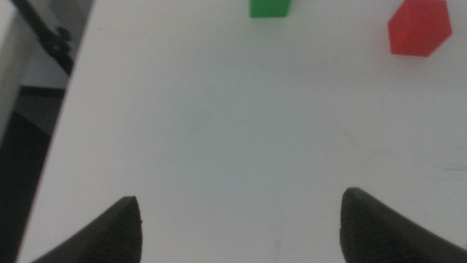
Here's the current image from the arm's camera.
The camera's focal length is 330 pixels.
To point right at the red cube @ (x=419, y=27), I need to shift twenty-one centimetres right and four centimetres up.
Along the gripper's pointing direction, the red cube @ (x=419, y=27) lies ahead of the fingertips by thirty centimetres.
